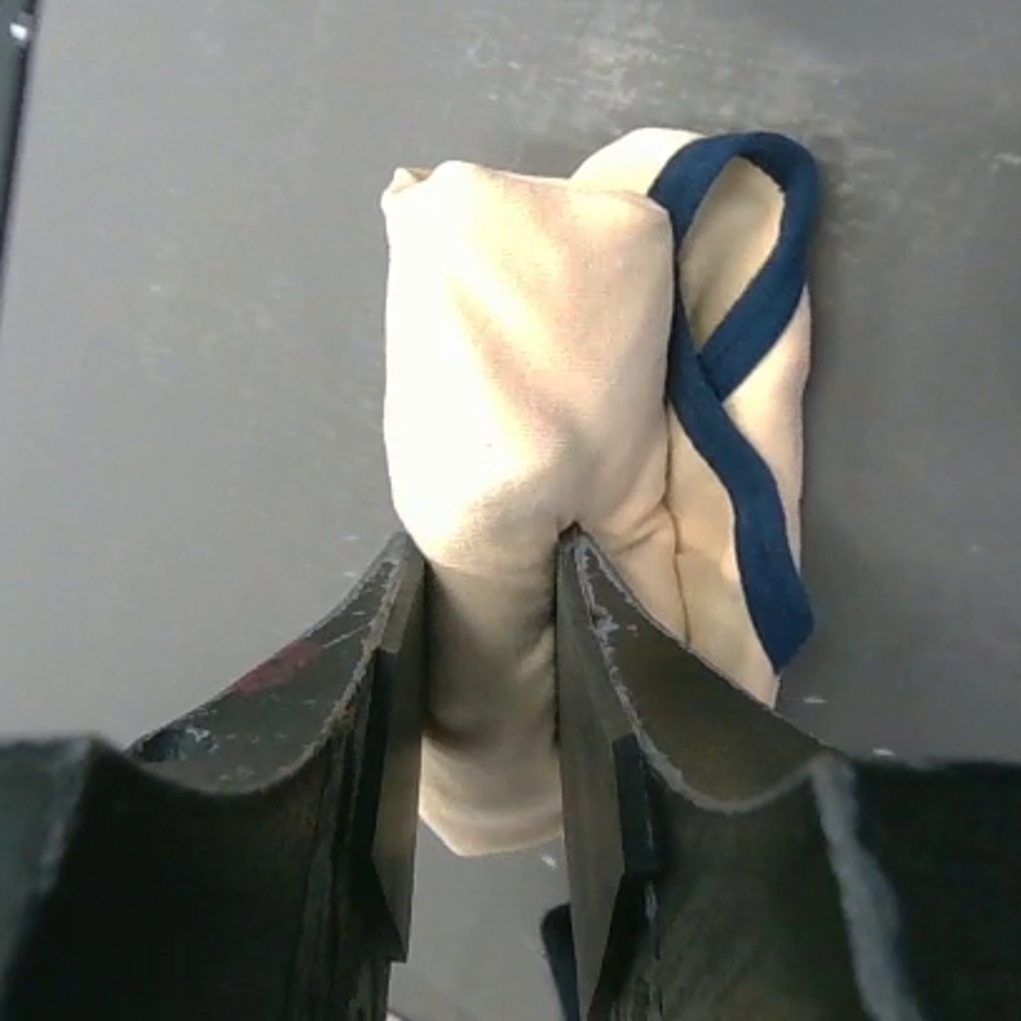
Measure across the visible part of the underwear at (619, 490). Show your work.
True span ≈ 6.0 cm
Edges: (393, 493), (804, 489)
Span in the image = √((804 - 393)² + (493 - 489)²) = 411 px
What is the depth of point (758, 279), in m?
0.14
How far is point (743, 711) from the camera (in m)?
0.08
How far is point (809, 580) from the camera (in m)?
0.15
